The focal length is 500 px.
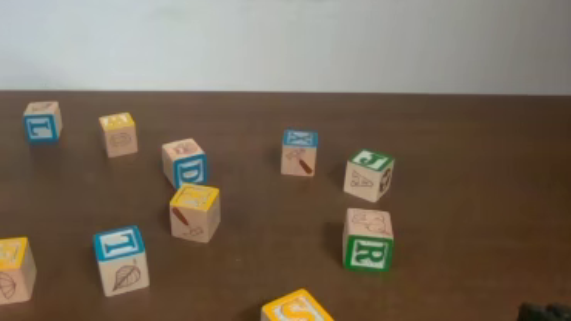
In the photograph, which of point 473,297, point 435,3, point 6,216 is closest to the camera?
point 473,297

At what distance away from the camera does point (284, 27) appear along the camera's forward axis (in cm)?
58.0

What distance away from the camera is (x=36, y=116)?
0.473 metres

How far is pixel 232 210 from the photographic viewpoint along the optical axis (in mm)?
406

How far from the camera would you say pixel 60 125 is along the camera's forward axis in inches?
20.35

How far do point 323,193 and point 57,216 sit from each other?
220 millimetres

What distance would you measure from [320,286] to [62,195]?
0.761ft

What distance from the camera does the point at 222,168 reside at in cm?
46.0

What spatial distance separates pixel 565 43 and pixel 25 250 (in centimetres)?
60.7

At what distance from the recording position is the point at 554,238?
15.81 inches

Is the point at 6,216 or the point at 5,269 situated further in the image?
the point at 6,216

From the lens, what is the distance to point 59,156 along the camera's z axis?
0.465 meters

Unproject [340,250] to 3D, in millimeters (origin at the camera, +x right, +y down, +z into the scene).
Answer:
(38, 66, 373)

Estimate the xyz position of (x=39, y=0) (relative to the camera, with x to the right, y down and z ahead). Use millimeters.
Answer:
(-284, -185, 544)

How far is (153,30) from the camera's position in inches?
22.46

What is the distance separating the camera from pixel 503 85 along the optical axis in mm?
636

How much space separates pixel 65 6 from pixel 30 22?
0.163 ft

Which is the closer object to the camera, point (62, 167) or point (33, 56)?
point (62, 167)

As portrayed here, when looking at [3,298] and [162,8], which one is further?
[162,8]

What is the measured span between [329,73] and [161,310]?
0.385 meters

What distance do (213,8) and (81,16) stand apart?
0.156m

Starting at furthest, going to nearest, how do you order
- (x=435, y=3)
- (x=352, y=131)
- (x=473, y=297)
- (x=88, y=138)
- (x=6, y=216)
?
(x=435, y=3)
(x=352, y=131)
(x=88, y=138)
(x=6, y=216)
(x=473, y=297)

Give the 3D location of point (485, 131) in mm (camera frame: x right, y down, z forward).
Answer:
(208, -30, 553)
